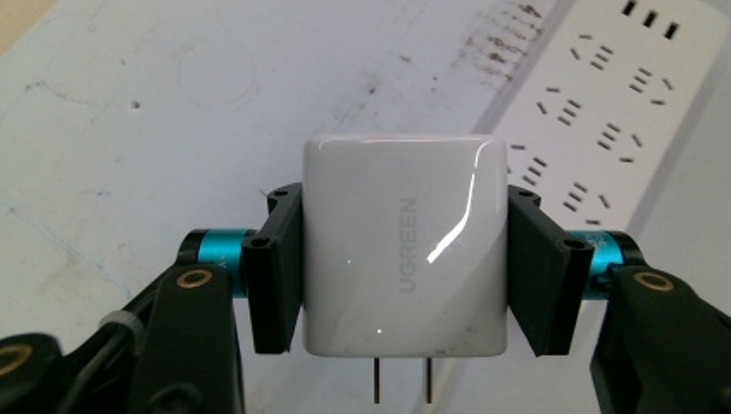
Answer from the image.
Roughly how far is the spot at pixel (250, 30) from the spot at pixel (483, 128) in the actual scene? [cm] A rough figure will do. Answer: Approx. 17 centimeters.
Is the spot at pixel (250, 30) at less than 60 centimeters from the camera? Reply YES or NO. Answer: YES.
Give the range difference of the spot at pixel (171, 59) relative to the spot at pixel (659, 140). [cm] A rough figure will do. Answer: Approx. 4 centimeters.
